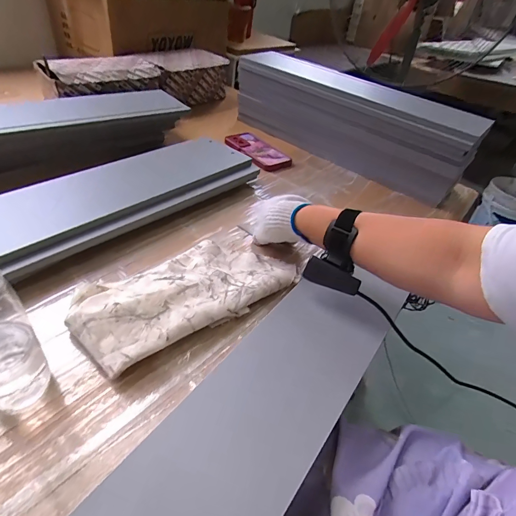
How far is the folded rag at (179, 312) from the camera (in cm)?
44.4
